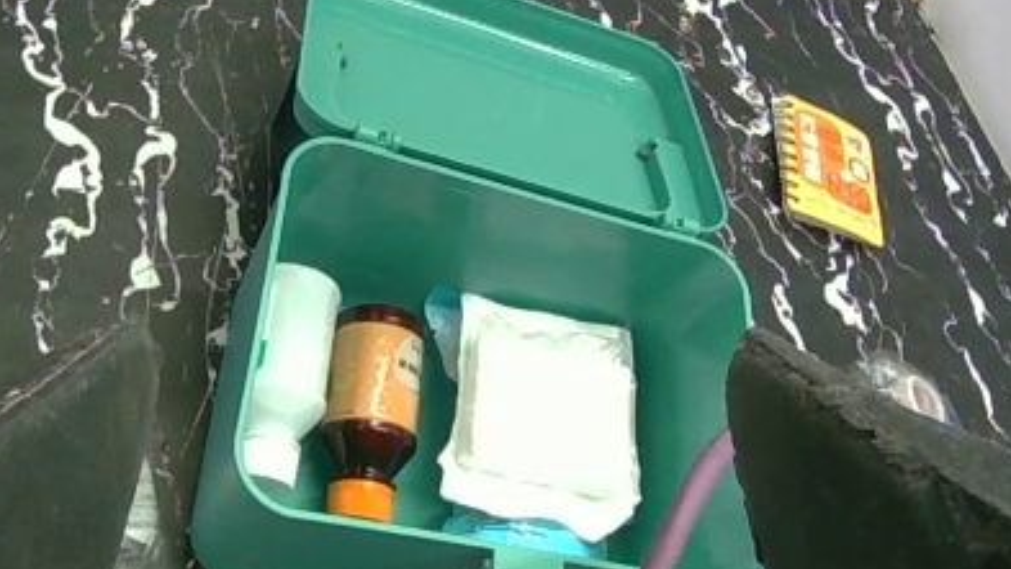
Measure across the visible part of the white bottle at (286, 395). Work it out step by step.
True size ≈ 9.7 cm
Edges: (273, 479), (308, 266)
Apparent size = √((308 - 273)² + (479 - 266)²) = 216 px
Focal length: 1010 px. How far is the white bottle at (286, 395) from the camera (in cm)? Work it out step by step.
Depth = focal length · true size / apparent size = 1010 · 9.7 / 216 = 45.4 cm
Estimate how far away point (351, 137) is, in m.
0.422
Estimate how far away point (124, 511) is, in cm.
13.7
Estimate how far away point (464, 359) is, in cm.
47.7
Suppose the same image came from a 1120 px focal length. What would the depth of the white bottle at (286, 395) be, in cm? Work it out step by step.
Depth = focal length · true size / apparent size = 1120 · 9.7 / 216 = 50.3 cm
